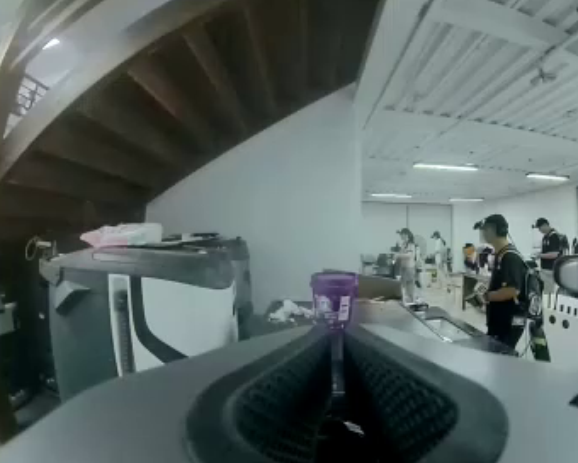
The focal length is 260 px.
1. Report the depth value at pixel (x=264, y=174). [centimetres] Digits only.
200
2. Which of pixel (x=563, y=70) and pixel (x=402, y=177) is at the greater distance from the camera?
pixel (x=402, y=177)
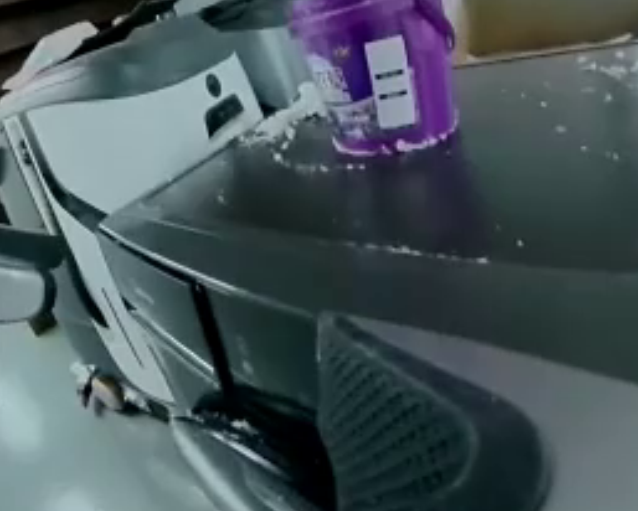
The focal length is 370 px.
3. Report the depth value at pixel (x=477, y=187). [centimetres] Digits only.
30
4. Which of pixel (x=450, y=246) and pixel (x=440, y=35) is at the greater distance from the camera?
pixel (x=440, y=35)
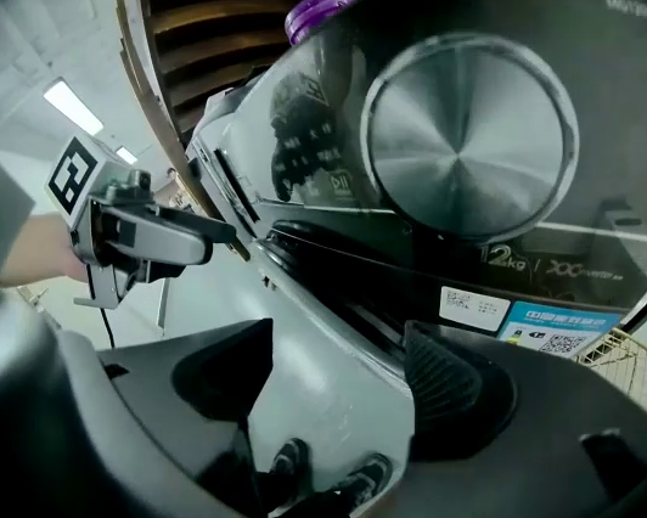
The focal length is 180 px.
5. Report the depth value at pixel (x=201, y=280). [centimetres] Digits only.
199
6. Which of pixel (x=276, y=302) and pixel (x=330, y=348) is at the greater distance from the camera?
pixel (x=276, y=302)
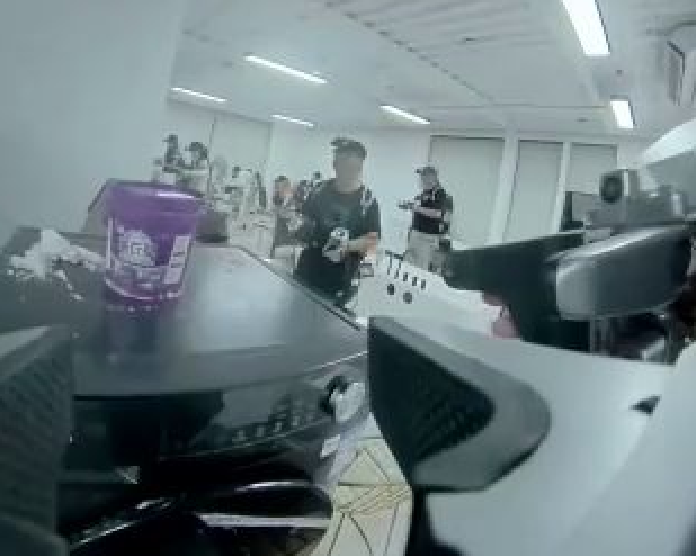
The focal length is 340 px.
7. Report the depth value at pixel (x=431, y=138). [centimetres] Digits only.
617
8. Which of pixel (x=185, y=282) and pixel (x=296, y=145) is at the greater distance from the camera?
pixel (x=296, y=145)
